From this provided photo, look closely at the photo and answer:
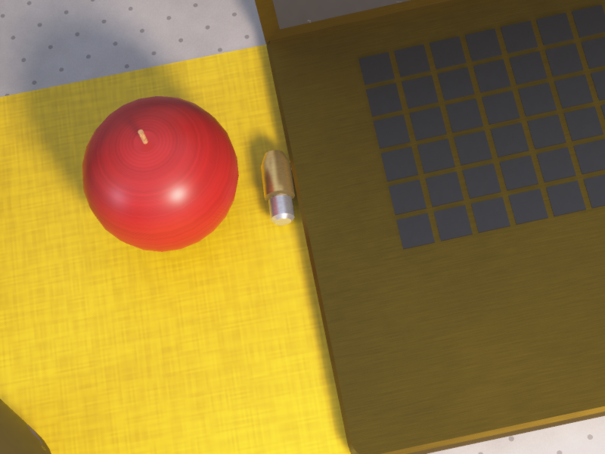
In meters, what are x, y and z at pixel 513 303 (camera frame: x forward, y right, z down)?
(0.693, 0.102, 0.037)

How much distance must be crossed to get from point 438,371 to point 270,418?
8.5cm

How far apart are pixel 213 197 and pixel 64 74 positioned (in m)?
0.147

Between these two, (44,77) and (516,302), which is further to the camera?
(44,77)

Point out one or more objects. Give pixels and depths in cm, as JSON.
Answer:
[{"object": "plug", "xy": [278, 187], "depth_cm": 72.8}]

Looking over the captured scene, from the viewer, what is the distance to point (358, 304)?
70.2cm

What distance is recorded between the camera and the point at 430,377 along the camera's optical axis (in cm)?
68.3

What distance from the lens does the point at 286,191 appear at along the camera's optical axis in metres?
0.729

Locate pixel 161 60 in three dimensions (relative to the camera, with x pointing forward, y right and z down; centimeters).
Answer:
(78.4, -7.7, -9.1)

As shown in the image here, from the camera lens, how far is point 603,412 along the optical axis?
2.200ft

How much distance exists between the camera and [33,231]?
751 mm

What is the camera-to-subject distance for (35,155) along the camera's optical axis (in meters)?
0.769

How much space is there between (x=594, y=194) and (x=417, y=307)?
105 mm

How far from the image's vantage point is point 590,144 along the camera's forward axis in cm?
72.0

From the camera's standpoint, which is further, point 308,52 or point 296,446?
point 308,52

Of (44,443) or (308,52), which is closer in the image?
(44,443)

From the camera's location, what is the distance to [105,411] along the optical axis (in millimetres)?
708

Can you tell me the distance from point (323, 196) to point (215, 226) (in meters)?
0.058
